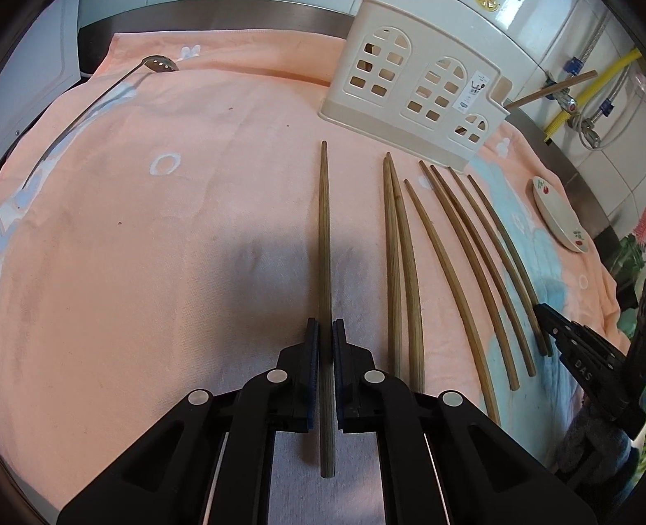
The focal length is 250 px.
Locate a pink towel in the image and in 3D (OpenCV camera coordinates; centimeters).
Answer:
(159, 244), at (-9.3, -1.0, 12.3)

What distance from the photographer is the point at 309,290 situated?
0.14 m

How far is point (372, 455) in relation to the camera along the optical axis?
10.0cm

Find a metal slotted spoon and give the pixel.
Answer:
(158, 63)

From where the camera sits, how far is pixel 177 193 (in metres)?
0.14

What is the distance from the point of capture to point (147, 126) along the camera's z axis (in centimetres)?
16.3

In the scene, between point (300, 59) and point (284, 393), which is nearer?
point (284, 393)

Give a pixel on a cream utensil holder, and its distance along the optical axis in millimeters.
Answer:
(414, 100), 200 millimeters

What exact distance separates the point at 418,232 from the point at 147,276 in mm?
186

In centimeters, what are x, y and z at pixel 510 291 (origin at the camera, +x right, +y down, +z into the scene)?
(17.7, 2.8, 19.2)

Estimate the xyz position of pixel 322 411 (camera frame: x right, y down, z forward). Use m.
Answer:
(0.000, 0.071, 0.106)

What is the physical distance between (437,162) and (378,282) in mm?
194

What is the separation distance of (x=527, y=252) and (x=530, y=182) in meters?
0.24

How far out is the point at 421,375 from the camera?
127 mm

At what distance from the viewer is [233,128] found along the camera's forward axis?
188 millimetres

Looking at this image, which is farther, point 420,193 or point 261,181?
point 420,193

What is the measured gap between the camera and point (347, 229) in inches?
6.54

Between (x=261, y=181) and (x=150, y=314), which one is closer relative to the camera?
(x=150, y=314)

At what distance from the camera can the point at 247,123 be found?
7.76 inches

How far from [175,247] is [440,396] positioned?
5.62 inches
